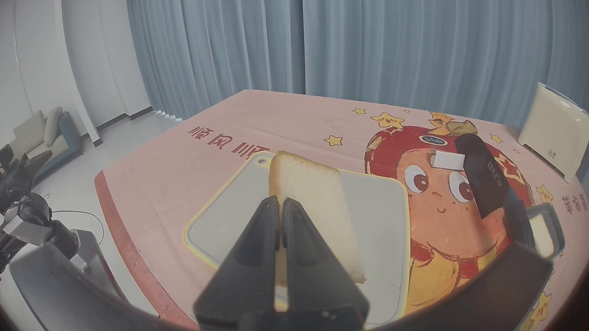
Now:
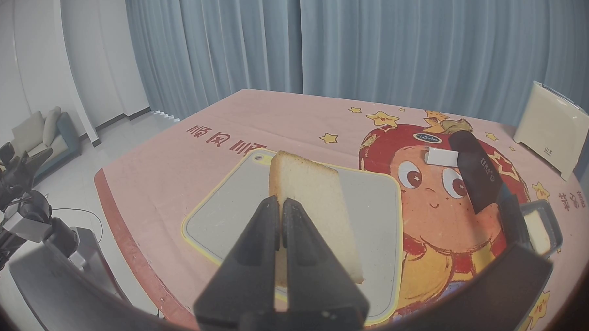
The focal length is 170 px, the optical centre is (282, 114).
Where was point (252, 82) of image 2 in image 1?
[253, 82]
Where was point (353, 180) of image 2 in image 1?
[359, 184]
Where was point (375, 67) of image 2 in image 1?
[378, 67]
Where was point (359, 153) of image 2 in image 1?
[365, 156]
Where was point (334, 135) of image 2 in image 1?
[339, 137]
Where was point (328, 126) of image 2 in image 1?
[332, 128]
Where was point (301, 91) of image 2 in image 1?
[304, 91]
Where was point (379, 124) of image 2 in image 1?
[385, 126]
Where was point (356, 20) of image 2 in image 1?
[359, 20]
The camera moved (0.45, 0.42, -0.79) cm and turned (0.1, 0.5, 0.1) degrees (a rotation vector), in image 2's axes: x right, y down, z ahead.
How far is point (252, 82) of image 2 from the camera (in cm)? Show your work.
In image 1: (253, 82)
Lens distortion: small
With the camera's turn undone = (253, 82) rotated by (-0.1, -0.5, -0.1) degrees = (251, 82)
Shift in x = 251 - 252 = -1 px, too small to triangulate
Depth by eye: about 129.1 cm
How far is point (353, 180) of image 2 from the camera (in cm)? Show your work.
In image 1: (359, 184)
Lens distortion: too large to triangulate
Depth by eye: about 22.8 cm
